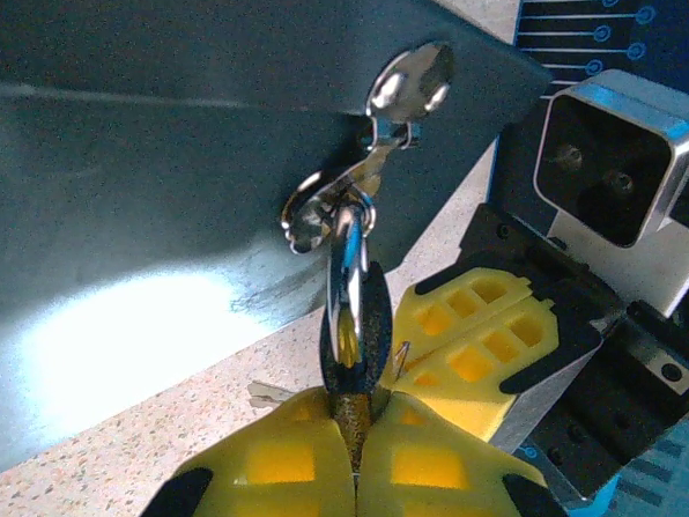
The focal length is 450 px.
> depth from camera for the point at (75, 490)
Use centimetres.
19.7cm
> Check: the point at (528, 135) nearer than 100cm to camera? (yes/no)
Yes
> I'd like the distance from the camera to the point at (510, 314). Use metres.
0.146m
